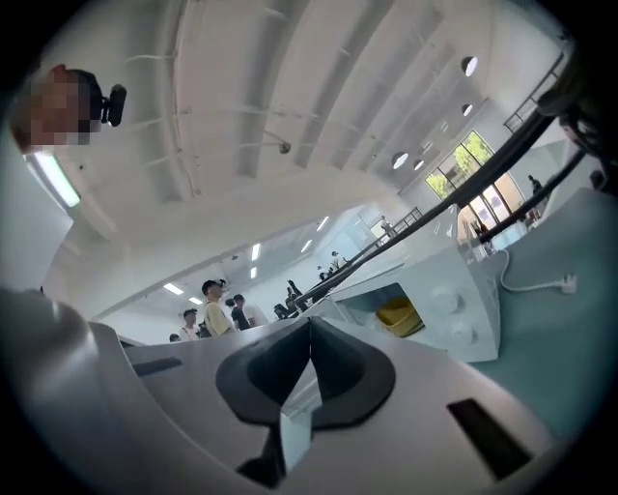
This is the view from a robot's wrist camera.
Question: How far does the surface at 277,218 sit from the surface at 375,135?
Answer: approx. 3.68 metres

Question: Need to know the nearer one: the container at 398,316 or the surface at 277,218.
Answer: the container at 398,316

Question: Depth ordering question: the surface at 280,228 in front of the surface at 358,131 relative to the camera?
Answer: yes

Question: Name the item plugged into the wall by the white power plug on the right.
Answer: The plug isn't in a wall; it's lying loose.

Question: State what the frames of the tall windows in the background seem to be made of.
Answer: The dark window frames seem to be made of metal.

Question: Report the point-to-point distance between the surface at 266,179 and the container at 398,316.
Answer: approx. 3.32 metres

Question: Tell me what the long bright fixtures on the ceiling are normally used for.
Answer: Lighting the room

